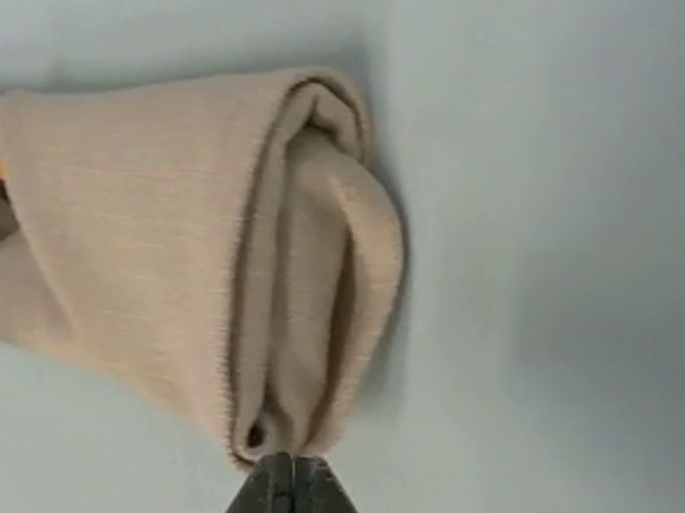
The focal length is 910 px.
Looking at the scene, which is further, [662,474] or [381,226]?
[381,226]

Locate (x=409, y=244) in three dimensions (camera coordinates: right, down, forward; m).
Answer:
(0.014, -0.002, 0.188)

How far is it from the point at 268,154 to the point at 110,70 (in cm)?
11.9

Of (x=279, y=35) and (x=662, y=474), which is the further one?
(x=279, y=35)

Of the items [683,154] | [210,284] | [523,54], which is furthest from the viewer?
[210,284]

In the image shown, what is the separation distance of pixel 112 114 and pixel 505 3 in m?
0.108

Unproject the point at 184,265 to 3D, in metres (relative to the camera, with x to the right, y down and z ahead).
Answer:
(-0.035, 0.002, 0.199)

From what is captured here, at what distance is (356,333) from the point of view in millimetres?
190

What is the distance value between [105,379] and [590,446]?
0.190m

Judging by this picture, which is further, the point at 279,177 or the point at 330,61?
the point at 330,61

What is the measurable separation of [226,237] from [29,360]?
207mm

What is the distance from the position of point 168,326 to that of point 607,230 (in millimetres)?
107

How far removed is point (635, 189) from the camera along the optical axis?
0.148m

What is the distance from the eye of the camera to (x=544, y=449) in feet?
0.542

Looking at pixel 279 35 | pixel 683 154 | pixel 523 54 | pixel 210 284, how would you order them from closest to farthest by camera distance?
pixel 683 154 → pixel 523 54 → pixel 210 284 → pixel 279 35

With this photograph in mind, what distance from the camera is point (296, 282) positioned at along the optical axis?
0.607 ft

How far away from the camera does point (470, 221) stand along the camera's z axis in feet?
0.574

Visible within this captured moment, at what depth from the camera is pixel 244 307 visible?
0.584 ft

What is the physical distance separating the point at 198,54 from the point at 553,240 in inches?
4.67

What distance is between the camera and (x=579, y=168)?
156mm

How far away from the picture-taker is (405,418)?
0.193 m

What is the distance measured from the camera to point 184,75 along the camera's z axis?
0.246m

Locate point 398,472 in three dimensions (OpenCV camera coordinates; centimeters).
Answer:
(1.2, 4.7, 19.6)
